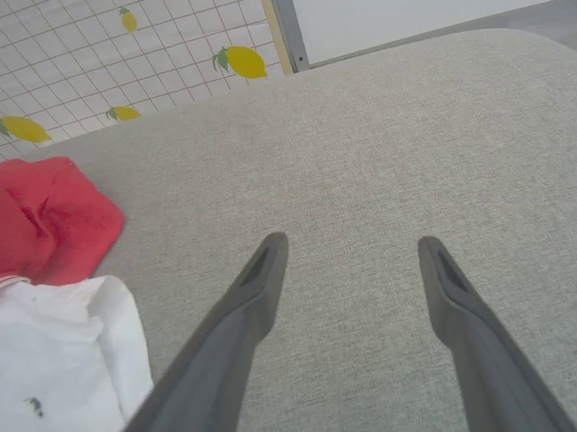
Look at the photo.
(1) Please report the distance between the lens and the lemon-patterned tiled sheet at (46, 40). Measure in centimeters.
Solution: About 77.5 cm.
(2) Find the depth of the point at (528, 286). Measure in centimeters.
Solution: About 16.1 cm.
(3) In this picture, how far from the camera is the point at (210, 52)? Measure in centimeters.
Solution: About 81.2 cm.
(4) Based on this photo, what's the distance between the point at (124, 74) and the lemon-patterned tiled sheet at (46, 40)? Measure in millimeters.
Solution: About 157 mm.
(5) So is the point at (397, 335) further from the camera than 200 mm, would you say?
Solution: Nope.
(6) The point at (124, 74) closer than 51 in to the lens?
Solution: Yep.
